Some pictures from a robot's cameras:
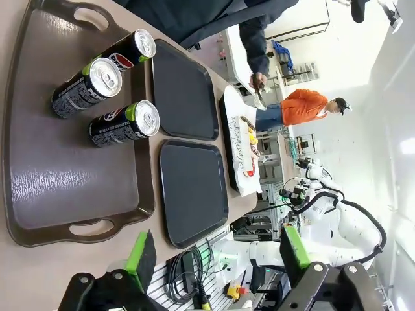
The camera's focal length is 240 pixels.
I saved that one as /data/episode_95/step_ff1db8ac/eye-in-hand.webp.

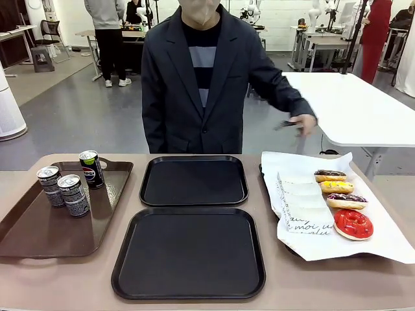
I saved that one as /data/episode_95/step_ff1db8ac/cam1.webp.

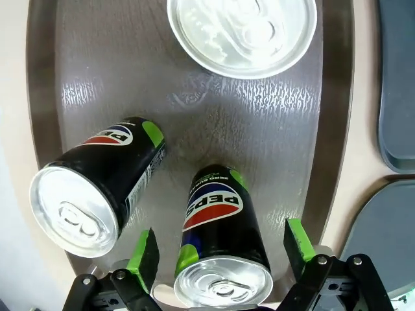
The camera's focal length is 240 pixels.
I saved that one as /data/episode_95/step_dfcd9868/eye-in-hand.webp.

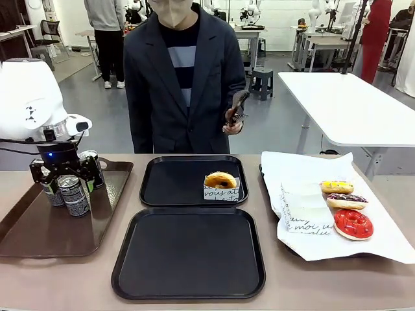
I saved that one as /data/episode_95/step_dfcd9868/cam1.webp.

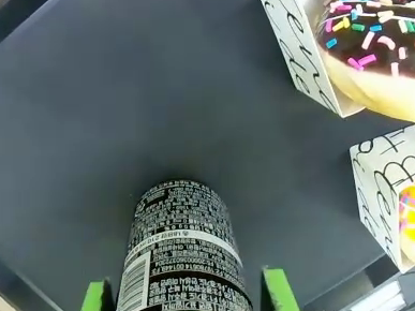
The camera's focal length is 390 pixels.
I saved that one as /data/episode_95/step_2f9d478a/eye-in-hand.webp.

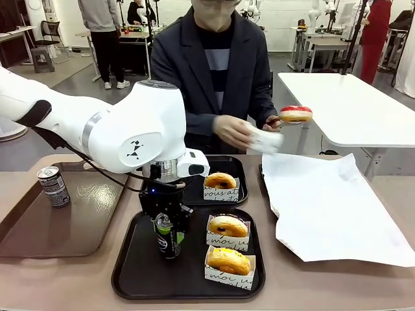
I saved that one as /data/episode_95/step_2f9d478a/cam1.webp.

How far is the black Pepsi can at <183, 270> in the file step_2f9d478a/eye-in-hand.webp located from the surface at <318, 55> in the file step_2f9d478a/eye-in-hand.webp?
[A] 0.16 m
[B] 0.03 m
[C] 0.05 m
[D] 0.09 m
D
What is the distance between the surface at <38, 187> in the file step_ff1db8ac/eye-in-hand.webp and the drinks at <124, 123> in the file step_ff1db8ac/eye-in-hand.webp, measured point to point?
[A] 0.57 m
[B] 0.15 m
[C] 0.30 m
B
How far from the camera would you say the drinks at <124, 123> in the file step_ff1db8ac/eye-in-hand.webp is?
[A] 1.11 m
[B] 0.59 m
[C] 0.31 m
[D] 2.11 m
C
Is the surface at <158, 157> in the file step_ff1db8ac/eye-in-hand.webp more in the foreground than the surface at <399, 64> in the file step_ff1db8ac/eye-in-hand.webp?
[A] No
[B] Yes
B
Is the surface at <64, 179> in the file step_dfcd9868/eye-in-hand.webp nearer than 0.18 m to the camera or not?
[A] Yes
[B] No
A
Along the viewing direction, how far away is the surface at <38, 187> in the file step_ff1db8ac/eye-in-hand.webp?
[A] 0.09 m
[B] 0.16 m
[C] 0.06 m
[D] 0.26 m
D
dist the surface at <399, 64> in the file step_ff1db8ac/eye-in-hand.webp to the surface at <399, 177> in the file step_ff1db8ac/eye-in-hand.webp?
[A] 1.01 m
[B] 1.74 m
B
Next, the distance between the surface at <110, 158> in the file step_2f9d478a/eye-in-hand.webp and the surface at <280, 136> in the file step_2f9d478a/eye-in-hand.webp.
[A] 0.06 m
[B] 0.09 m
B
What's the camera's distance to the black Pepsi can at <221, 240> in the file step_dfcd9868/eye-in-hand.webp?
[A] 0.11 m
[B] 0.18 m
A
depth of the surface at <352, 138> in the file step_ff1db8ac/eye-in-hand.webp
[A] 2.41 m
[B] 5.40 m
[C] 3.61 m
C
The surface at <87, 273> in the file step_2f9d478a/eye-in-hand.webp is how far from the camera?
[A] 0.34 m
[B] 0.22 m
B
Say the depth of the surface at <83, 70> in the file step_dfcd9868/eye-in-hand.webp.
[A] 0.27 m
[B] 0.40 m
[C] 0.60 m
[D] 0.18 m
D
